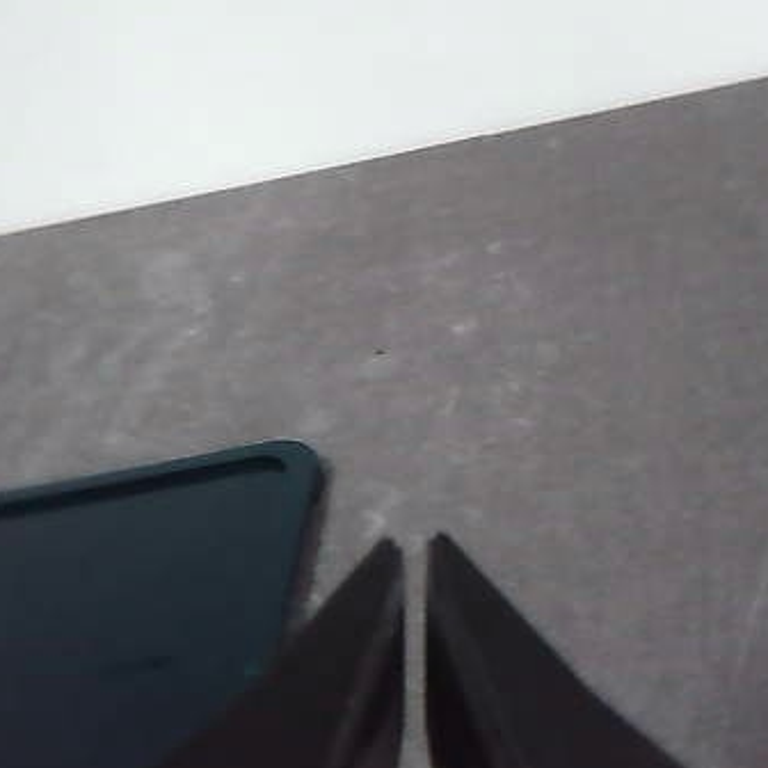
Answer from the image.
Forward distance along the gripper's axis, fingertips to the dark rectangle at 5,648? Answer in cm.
18.4 cm.
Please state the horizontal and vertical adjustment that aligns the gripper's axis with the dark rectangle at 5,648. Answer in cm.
Left: 13.7 cm, down: 15.7 cm.
